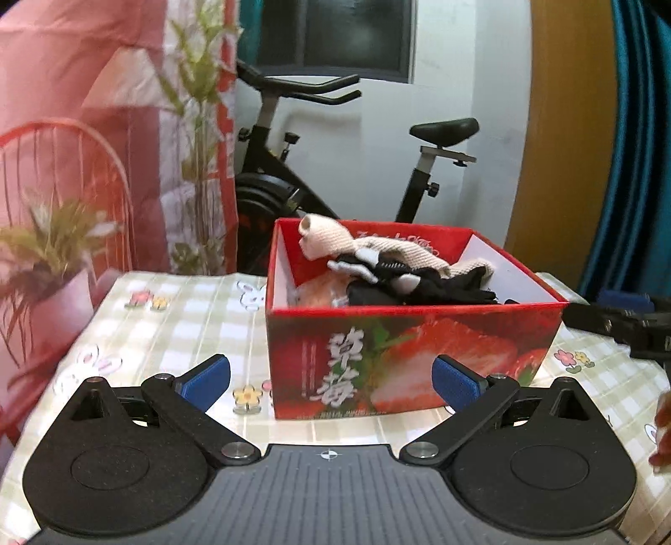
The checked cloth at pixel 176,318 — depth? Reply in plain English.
That's 41.4 centimeters.

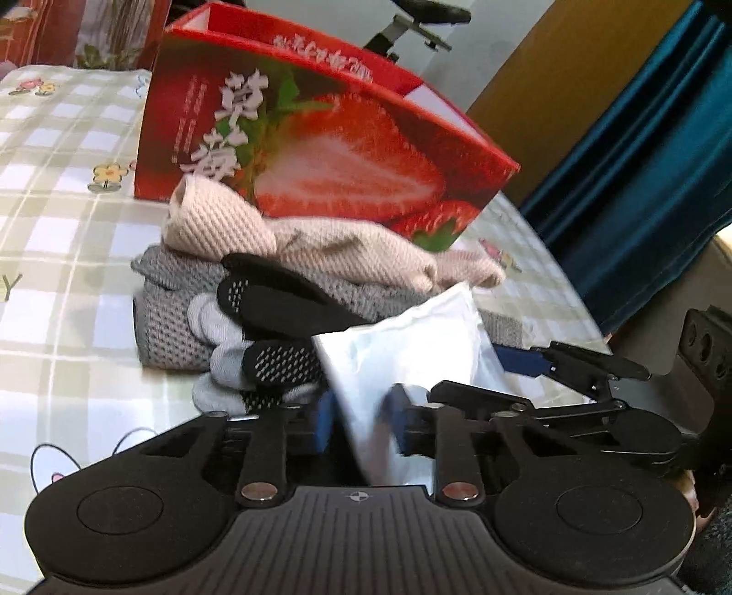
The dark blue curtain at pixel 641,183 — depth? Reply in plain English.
That's 59.9 centimeters.

